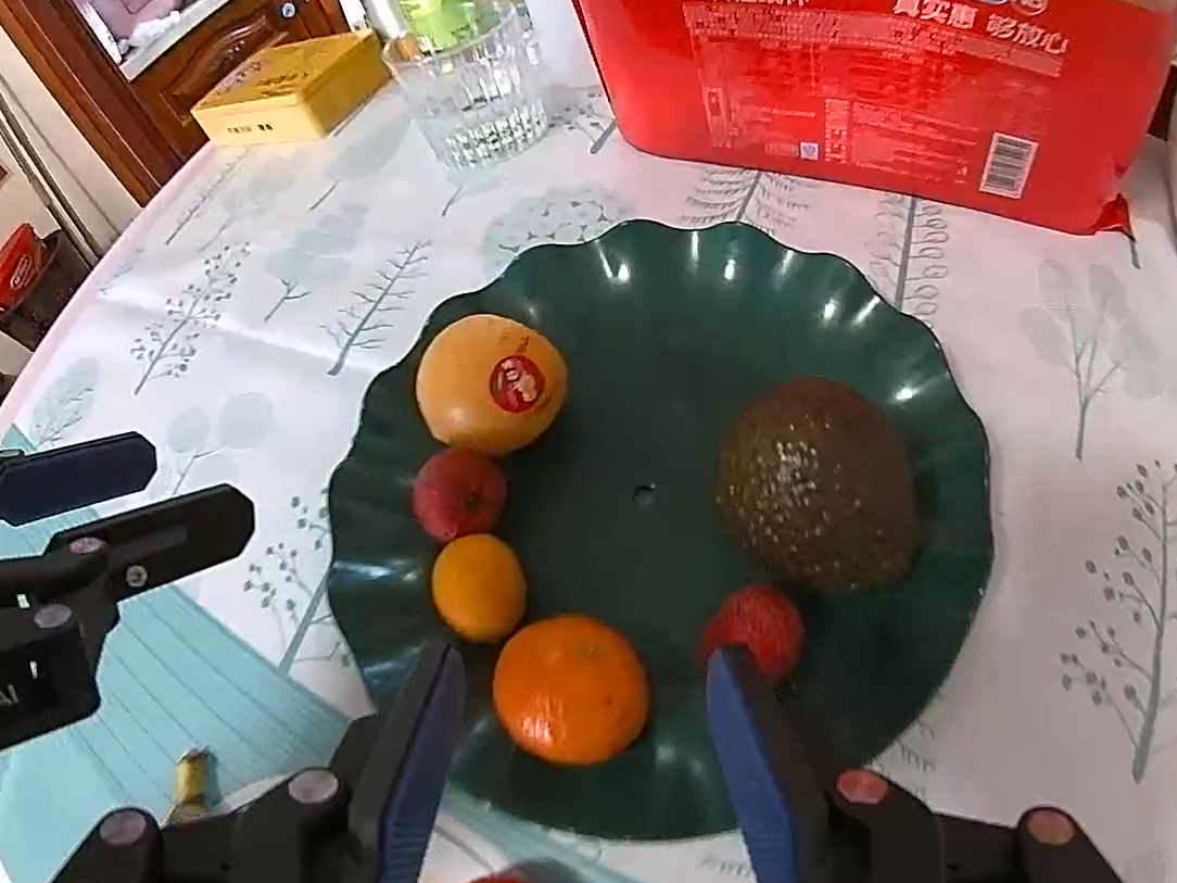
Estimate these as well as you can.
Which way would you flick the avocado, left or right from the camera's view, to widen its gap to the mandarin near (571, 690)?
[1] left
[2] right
2
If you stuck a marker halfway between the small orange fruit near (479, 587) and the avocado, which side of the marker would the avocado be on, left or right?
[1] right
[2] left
1
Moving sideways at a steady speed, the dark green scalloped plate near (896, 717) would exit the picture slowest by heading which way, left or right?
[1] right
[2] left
2
